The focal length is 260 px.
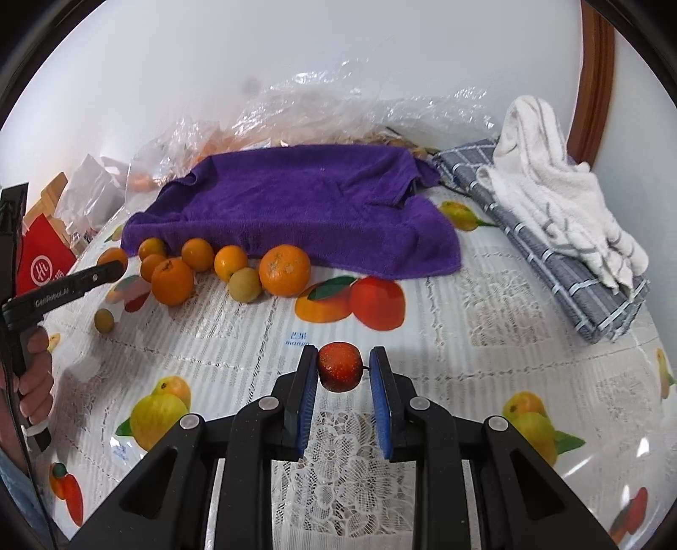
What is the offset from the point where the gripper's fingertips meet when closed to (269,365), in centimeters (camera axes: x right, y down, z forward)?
(-5.1, 1.6, 3.5)

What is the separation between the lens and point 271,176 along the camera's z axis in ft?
1.14

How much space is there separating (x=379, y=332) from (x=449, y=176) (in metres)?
0.27

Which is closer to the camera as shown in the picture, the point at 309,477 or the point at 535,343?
the point at 309,477

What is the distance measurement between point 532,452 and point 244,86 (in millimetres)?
575

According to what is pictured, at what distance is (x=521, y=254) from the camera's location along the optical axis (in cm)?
22.5

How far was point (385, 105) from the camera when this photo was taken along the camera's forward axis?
0.990 feet

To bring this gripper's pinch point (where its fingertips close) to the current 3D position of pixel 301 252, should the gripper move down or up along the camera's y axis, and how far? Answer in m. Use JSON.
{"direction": "up", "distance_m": 0.063}

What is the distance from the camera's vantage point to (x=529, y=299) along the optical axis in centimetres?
18.6

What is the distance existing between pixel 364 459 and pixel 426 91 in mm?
508

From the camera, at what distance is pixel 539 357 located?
0.15 meters

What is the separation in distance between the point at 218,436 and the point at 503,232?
0.30 m

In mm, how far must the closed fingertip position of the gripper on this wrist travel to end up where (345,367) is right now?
22

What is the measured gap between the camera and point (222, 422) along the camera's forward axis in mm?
68

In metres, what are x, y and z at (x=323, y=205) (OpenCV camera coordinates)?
(-0.022, -0.091, 0.280)

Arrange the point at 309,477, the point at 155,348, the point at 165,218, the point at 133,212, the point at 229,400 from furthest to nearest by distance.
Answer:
the point at 133,212 > the point at 165,218 > the point at 155,348 > the point at 229,400 > the point at 309,477

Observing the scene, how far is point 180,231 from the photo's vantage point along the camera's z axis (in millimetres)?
225

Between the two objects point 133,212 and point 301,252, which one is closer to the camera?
point 301,252

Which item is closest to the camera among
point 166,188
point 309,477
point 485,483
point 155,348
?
point 485,483

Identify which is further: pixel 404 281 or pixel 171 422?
pixel 404 281

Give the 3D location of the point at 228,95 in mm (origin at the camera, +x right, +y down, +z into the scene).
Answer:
(-224, -372, 367)

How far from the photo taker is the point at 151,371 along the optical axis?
156 millimetres

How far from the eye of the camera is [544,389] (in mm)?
134

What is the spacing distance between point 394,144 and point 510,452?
406mm

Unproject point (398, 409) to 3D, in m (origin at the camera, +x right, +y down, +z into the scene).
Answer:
(0.017, 0.037, 0.072)

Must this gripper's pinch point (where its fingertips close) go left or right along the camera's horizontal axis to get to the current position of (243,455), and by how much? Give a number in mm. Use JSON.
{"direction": "left", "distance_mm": 26}

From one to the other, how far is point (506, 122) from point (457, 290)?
309 millimetres
